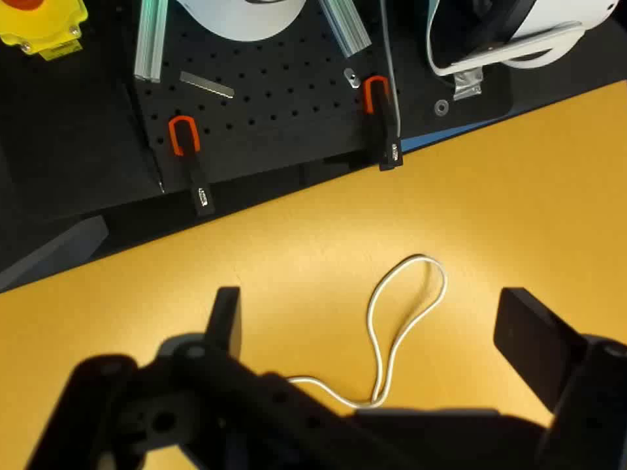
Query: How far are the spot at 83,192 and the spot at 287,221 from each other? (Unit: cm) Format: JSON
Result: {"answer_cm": 23.0}
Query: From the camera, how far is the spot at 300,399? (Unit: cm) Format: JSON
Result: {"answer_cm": 9.1}
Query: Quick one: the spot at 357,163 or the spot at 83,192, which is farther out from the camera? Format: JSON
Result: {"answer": "spot at 357,163"}
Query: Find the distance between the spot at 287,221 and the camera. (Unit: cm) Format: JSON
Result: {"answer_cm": 56.9}
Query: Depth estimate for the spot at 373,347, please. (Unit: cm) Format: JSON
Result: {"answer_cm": 62.2}
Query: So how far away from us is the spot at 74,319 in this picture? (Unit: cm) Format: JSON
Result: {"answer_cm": 51.8}
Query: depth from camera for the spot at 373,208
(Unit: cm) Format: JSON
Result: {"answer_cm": 59.6}
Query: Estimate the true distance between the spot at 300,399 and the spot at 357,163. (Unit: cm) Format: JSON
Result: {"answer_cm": 53.3}
